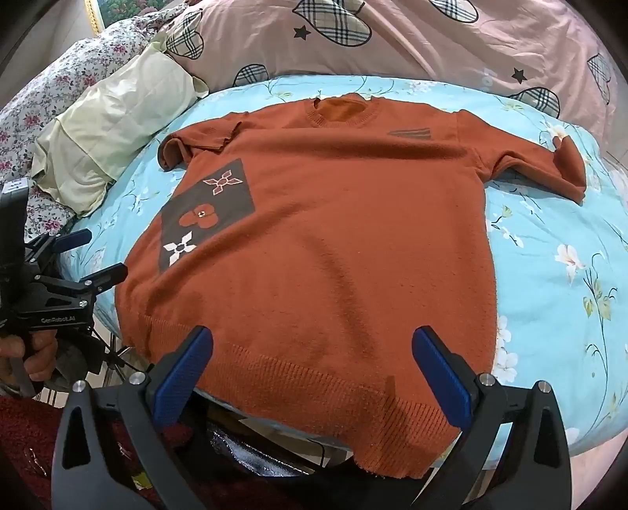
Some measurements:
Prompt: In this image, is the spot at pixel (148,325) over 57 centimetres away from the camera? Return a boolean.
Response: false

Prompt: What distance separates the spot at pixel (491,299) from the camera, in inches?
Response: 6.2 inches

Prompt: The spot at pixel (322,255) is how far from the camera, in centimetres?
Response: 23.5 centimetres

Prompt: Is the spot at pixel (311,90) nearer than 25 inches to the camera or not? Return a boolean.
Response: true

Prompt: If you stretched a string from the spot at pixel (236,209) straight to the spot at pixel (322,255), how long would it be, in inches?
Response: 6.0 inches

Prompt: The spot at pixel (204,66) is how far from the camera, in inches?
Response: 21.1 inches

